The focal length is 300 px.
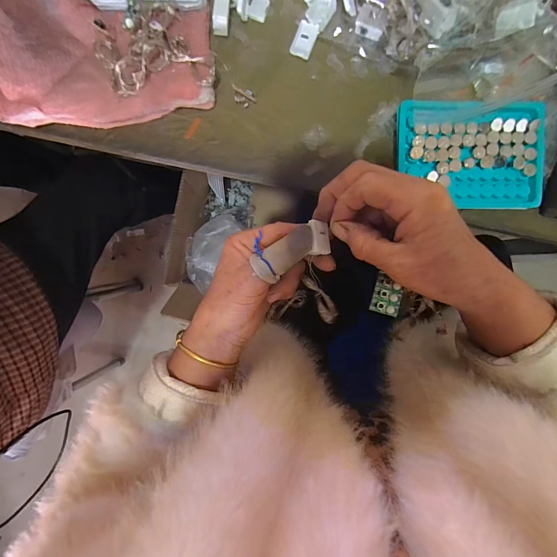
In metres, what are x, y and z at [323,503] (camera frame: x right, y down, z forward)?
(0.027, 0.138, 0.183)

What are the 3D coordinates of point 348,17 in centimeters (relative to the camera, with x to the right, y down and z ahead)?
(6.5, -24.1, 27.6)

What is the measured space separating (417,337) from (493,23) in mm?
278

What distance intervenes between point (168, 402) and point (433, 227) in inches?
9.48

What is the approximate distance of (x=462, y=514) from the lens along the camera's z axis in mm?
179

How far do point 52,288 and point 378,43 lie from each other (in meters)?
0.524

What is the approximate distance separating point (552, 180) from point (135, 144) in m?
0.408

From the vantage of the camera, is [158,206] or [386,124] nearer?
[386,124]

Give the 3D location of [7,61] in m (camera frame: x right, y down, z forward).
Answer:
(-0.228, -0.182, 0.251)

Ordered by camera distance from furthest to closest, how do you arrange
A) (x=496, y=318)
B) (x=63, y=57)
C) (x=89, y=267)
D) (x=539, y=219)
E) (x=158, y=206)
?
(x=158, y=206)
(x=89, y=267)
(x=539, y=219)
(x=63, y=57)
(x=496, y=318)

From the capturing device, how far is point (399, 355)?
306 millimetres

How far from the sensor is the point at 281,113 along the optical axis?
0.285 metres

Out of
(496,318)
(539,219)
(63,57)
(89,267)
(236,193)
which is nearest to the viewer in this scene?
(496,318)

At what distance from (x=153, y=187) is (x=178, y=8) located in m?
0.381

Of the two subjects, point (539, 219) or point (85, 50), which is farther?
point (539, 219)

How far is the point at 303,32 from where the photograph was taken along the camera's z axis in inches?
10.81

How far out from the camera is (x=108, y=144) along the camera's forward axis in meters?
0.286

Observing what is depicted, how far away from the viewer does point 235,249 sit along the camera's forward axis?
25.4 cm

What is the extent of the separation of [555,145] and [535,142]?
0.042 meters

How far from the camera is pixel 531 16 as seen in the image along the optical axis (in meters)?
0.230

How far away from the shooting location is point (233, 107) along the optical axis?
0.280m

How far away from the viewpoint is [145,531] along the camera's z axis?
14.6 cm

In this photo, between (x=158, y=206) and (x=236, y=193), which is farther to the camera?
(x=236, y=193)
